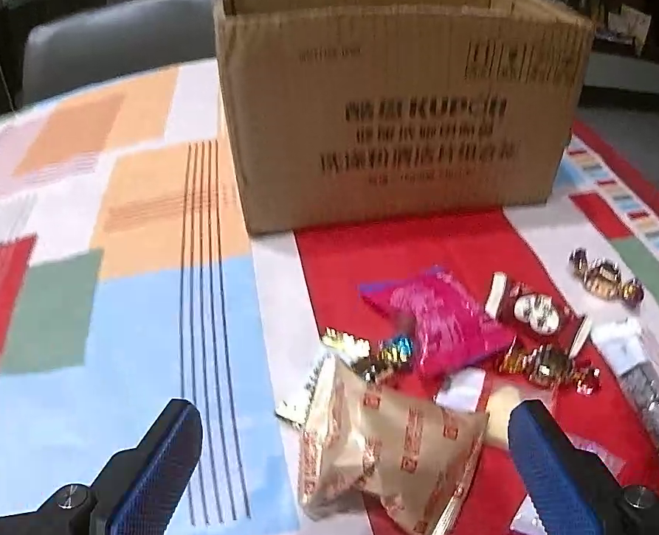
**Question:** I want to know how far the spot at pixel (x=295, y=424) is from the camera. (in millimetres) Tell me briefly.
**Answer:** About 211 mm from the camera.

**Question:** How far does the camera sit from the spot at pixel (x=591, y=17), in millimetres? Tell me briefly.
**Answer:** Somewhere near 1966 mm.

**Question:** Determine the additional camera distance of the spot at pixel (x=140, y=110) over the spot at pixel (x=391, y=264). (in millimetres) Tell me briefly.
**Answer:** My estimate is 199 mm.

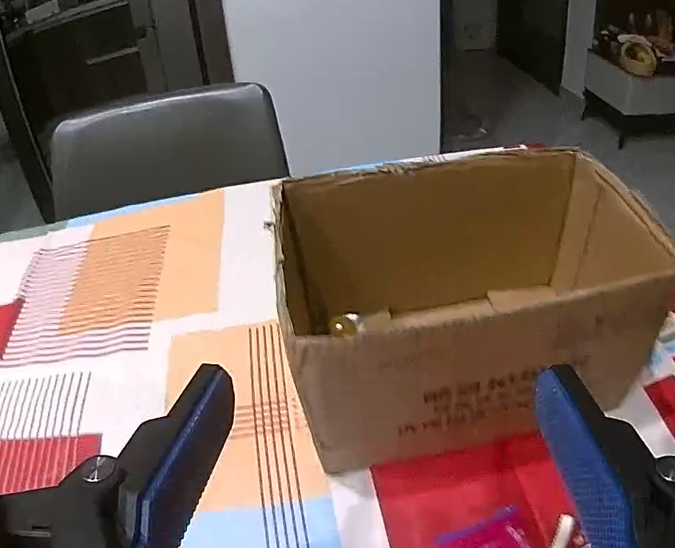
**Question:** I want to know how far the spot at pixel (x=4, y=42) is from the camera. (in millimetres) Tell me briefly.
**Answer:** About 1142 mm from the camera.

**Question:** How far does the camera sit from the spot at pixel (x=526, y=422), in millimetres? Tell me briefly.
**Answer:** Somewhere near 308 mm.

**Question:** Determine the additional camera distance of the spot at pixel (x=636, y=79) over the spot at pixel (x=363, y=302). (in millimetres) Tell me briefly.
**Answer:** My estimate is 1351 mm.

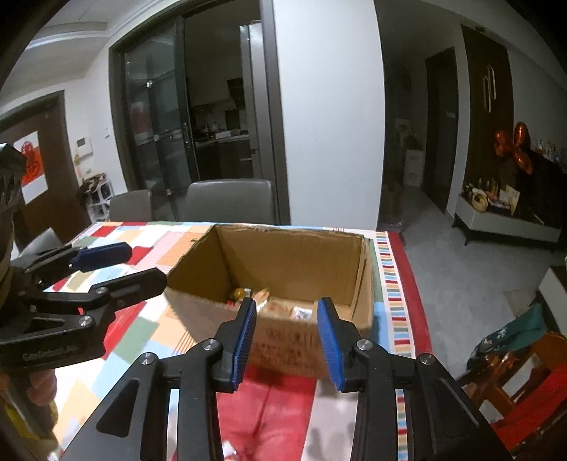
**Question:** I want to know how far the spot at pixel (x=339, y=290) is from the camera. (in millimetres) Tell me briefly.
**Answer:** About 338 mm from the camera.

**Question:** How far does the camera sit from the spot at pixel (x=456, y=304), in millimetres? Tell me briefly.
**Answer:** Somewhere near 1096 mm.

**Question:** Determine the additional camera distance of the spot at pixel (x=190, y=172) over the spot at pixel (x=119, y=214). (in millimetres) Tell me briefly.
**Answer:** My estimate is 712 mm.

